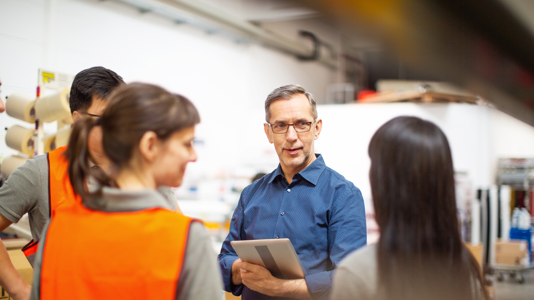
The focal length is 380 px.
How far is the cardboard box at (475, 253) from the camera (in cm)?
293.8
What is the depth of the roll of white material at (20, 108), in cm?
258.0
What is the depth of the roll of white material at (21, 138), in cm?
262.5
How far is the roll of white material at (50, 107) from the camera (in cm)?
230.7
